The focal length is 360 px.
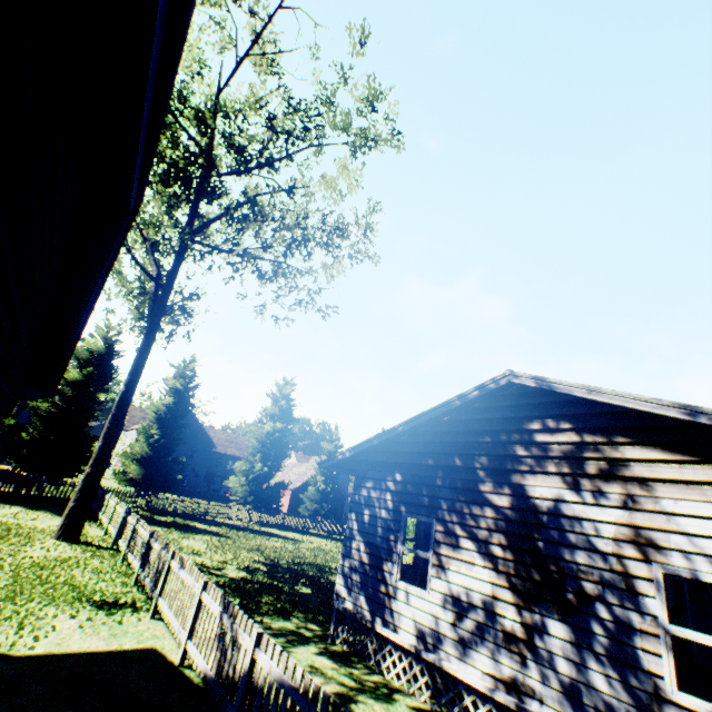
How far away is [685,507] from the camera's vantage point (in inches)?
208

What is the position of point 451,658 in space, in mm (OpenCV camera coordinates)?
(1841, 5846, 6891)

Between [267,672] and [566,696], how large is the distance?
457cm

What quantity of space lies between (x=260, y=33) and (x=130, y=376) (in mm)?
14372

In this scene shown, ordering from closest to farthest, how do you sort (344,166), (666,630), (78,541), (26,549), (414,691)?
(666,630), (414,691), (26,549), (78,541), (344,166)

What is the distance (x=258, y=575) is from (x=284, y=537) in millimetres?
12921

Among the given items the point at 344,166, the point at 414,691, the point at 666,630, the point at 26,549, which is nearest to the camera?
the point at 666,630

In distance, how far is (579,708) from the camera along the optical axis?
5312 mm

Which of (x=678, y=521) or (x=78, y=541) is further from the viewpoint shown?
(x=78, y=541)

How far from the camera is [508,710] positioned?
19.6 feet

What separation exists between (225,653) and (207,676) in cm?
53

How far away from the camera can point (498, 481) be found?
295 inches

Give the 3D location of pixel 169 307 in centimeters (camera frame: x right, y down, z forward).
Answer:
(-999, -260, 1909)

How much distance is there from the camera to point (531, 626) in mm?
6129

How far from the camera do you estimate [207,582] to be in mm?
7148

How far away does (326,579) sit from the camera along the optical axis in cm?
1584

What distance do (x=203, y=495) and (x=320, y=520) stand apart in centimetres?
2291

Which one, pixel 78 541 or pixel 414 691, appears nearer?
pixel 414 691

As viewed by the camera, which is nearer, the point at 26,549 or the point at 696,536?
the point at 696,536

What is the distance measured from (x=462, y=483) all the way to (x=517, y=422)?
1871mm

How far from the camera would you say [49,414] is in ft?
75.7

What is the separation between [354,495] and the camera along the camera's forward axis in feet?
34.6

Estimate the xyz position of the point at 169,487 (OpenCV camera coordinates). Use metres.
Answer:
(-14.39, 10.18, 27.50)
